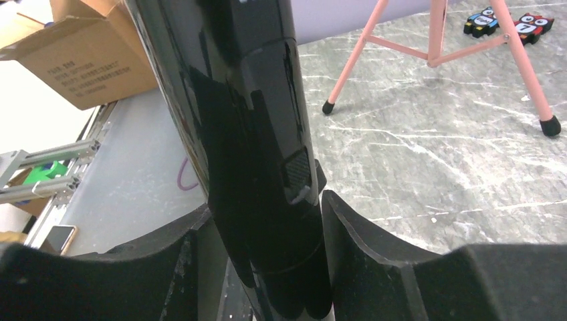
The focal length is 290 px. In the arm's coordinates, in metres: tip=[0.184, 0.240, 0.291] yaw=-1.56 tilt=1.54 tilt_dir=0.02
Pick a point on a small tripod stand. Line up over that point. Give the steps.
Small tripod stand: pixel (549, 124)
Spot straight below the gripper: (356, 307)
Gap right in the image ~ 0.298 m
Gap up in the image ~ 0.206 m
Image right, in the arm's axes = (cos(yaw), sin(yaw)) = (cos(-1.56), sin(-1.56)) = (0.011, -1.000)
Image up, in the arm's axes = (-sin(yaw), cos(yaw)) = (1.000, 0.011)
Move = gap right * image right + gap up * image up = 0.298 * (0.011, -1.000) + 0.206 * (1.000, 0.011) = (0.209, -0.296) m
Goal = tip + move = (0.184, 0.240) + (0.209, -0.296) = (0.393, -0.056) m
Length of the move = sqrt(0.209**2 + (-0.296)**2) = 0.362 m
Lined up to begin with (within 0.02 m)? 0.362 >= 0.02, so no
